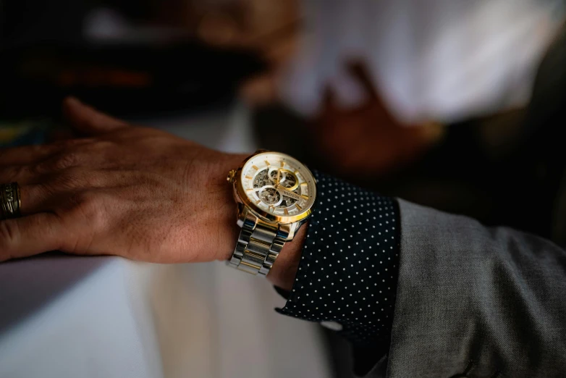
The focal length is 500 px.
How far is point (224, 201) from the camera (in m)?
0.256
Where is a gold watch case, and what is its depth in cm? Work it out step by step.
Location: (270, 169)
Opposite edges: (230, 171), (315, 202)
Apparent size = √((315 − 230)² + (202 − 171)²) = 90 px
Actual size ≈ 4.6 cm
Distance from the camera = focal length × actual size ÷ apparent size = 500 × 4.6 ÷ 90 = 25.6 cm
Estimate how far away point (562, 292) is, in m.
0.241
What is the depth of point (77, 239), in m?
0.223
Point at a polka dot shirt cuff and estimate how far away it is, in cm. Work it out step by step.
Location: (349, 263)
Opposite edges: (344, 337), (352, 185)
Apparent size = √((352 − 344)² + (337 − 185)²) = 152 px
Actual size ≈ 7.6 cm
Distance from the camera = focal length × actual size ÷ apparent size = 500 × 7.6 ÷ 152 = 25.0 cm
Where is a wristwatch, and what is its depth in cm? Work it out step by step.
Location: (269, 206)
Opposite edges: (252, 273), (284, 154)
Apparent size = √((284 − 252)² + (273 − 154)²) = 123 px
Actual size ≈ 6.1 cm
Distance from the camera = focal length × actual size ÷ apparent size = 500 × 6.1 ÷ 123 = 24.8 cm
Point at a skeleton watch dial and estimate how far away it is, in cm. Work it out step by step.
Location: (278, 185)
Opposite edges: (243, 166), (313, 203)
Apparent size = √((313 − 243)² + (203 − 166)²) = 79 px
Actual size ≈ 4.1 cm
Distance from the camera = focal length × actual size ÷ apparent size = 500 × 4.1 ÷ 79 = 25.9 cm
